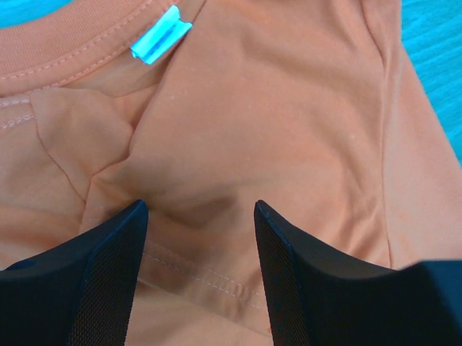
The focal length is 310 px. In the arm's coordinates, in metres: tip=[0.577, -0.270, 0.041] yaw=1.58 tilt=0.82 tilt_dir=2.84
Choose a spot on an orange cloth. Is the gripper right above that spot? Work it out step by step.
Orange cloth: pixel (289, 102)
Where the gripper would land: (196, 204)
Offset right in the image ≈ 0.052 m
Offset up in the image ≈ 0.052 m
Image right, in the arm's axes = (cos(yaw), sin(yaw)) = (cos(1.58), sin(1.58)) = (-0.009, 1.000)
Image up, in the arm's axes = (-sin(yaw), cos(yaw)) = (-1.000, -0.009)
Move = offset right × image right + offset up × image up = 0.052 × (-0.009, 1.000) + 0.052 × (-1.000, -0.009) = (-0.052, 0.052) m
Target = tip + move = (0.577, -0.270) + (-0.052, 0.052) = (0.525, -0.218) m
Distance to move = √((-0.052)² + 0.052²) = 0.074 m
Lined up (within 0.02 m)? 0.074 ≥ 0.02, so no
